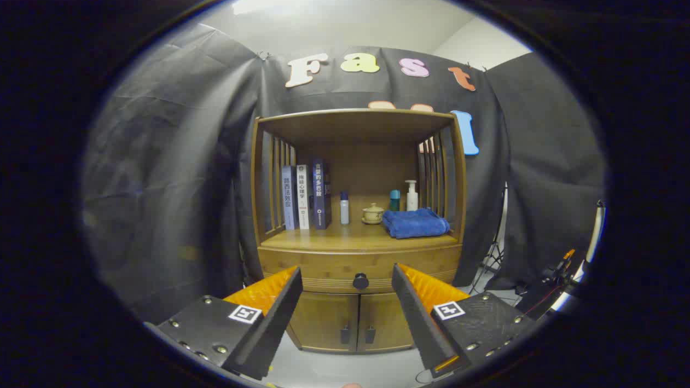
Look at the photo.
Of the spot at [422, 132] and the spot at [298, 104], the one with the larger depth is the spot at [298, 104].
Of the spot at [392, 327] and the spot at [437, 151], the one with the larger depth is the spot at [437, 151].
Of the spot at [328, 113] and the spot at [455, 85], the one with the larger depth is the spot at [455, 85].
